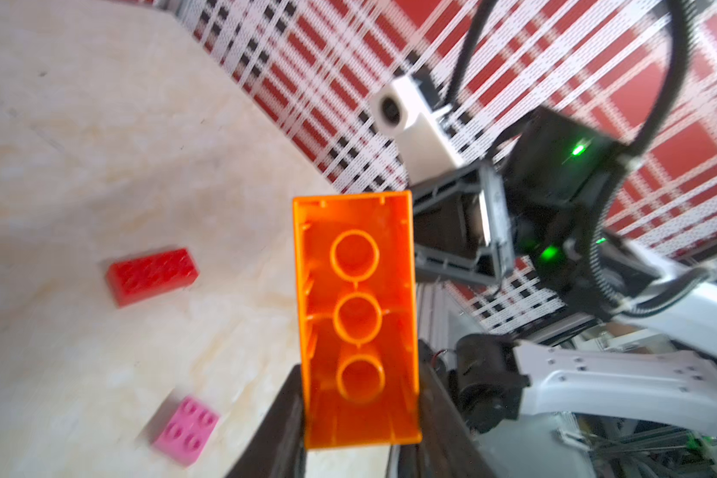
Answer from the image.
Which would a lidar pulse from the camera bounce back from later: the pink square brick @ (192, 425) or the orange lego brick @ (353, 232)?
Answer: The pink square brick.
If one sentence says the pink square brick @ (192, 425) is not left of centre and another says the pink square brick @ (192, 425) is not right of centre, which sentence is correct, the second or the first?
Answer: The second.
If the orange lego brick @ (353, 232) is to end up where the pink square brick @ (192, 425) is now, must it go left or right in the camera view?
Answer: Left.
